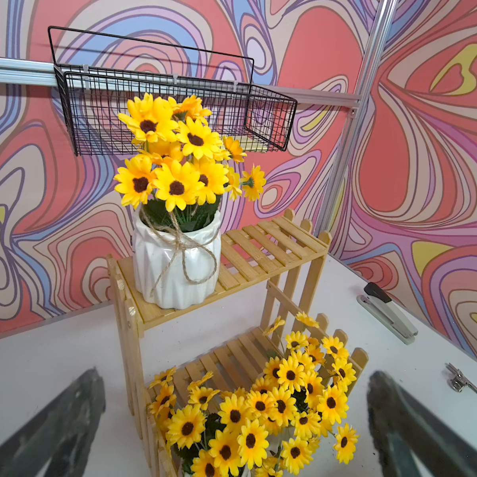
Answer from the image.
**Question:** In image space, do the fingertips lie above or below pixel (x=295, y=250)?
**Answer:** In the photo, the fingertips are below pixel (x=295, y=250).

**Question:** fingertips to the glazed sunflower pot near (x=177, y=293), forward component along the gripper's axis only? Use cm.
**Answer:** 14.1 cm along the approach axis.

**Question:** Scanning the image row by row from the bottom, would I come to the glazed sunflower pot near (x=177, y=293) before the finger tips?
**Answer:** No.

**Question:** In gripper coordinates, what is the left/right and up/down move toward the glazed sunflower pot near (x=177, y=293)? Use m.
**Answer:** Shift 0.051 m left and 0.074 m down.

